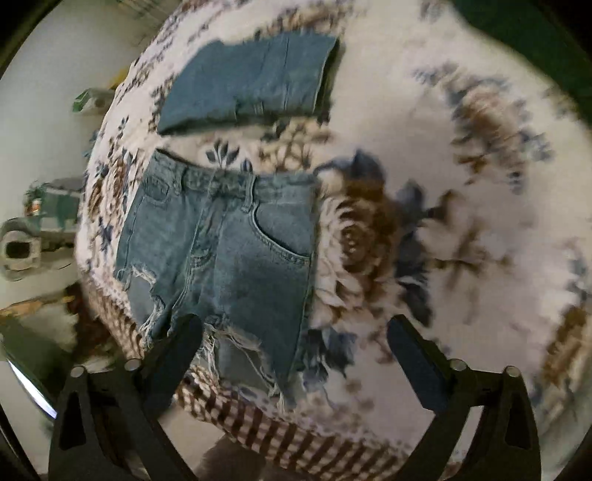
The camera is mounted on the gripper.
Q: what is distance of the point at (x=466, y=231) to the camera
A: around 5.4 inches
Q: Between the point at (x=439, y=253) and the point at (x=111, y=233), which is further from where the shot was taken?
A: the point at (x=111, y=233)
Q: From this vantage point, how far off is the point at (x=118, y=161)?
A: around 18.5 inches
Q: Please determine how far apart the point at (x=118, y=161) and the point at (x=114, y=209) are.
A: around 5.8 inches
